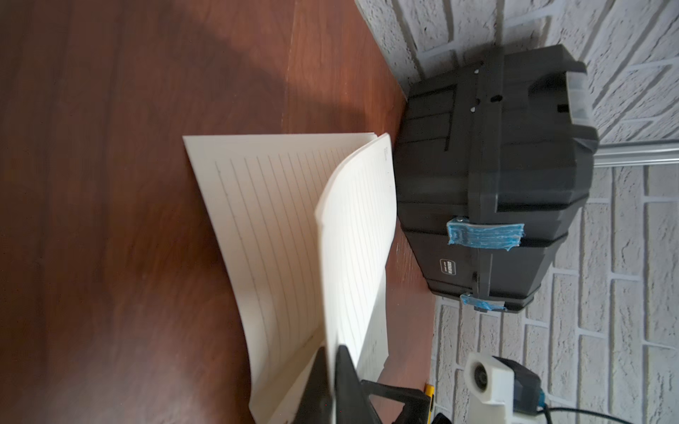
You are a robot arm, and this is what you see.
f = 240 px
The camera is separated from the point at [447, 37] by 28.1 cm.
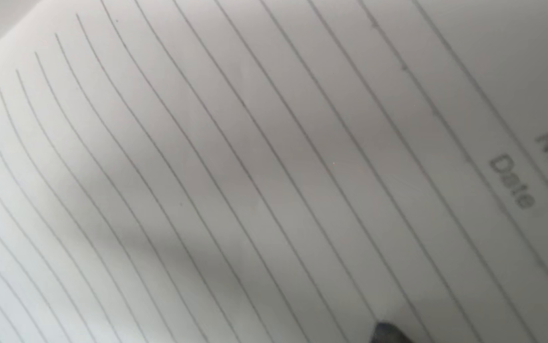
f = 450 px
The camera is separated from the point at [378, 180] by 10.5 cm.
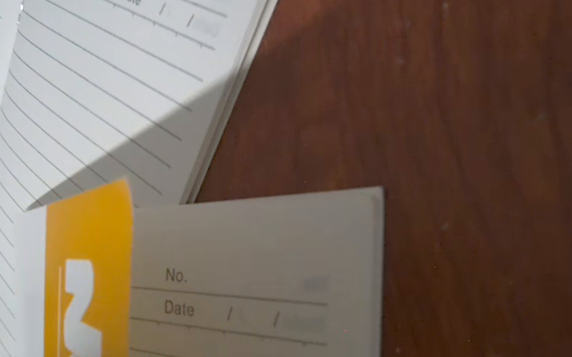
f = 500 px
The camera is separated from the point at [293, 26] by 12.5 cm.
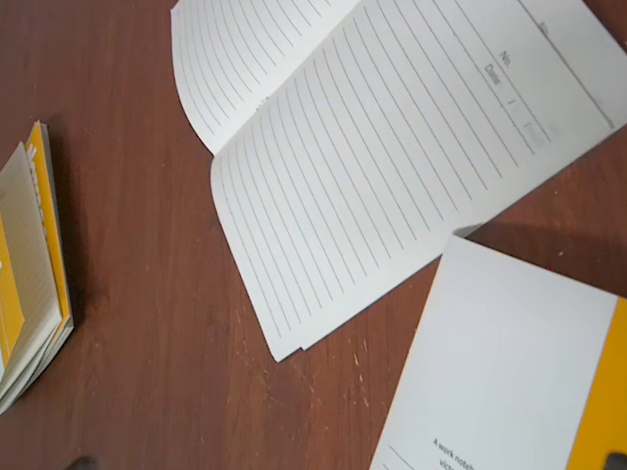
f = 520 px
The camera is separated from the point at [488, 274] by 21.7 cm.
